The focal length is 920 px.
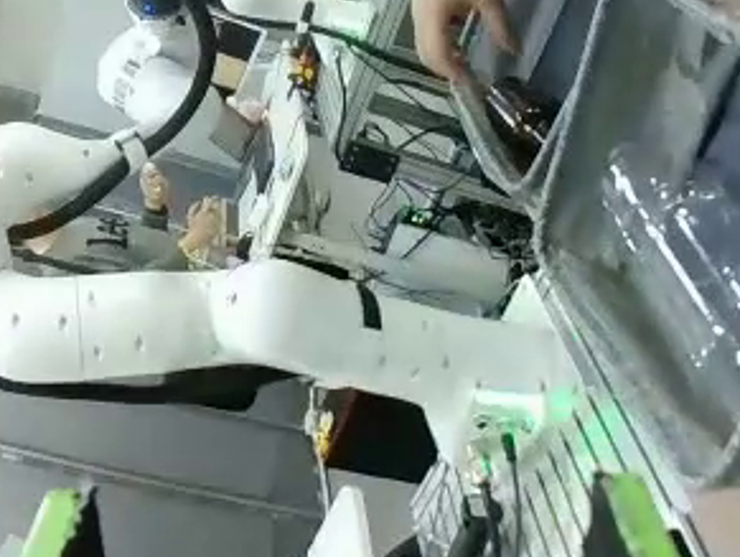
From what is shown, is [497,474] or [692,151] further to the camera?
[497,474]

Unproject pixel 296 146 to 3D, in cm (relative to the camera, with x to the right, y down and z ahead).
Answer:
(-20.5, -36.8, 252.7)

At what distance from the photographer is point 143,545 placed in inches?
157.24

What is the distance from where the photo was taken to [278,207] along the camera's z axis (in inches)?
99.15

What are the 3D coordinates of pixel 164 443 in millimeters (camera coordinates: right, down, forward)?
(-973, 791, 4235)

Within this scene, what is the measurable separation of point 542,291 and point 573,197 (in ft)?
1.509

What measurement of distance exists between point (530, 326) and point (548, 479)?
181mm

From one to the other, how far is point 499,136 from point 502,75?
0.132 m

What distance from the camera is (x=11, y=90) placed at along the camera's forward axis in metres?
5.332

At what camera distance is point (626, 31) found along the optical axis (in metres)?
0.603

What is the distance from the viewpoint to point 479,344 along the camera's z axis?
102.0 cm

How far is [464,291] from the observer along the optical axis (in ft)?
8.661

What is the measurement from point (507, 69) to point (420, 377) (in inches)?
13.68

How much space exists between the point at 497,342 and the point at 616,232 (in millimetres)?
370

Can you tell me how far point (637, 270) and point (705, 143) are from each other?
0.349 ft

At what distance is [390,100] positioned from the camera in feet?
8.108

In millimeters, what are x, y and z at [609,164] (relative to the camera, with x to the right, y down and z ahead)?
(176, -83, 656)

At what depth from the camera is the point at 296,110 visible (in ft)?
8.532

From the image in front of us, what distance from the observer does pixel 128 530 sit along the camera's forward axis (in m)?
3.986
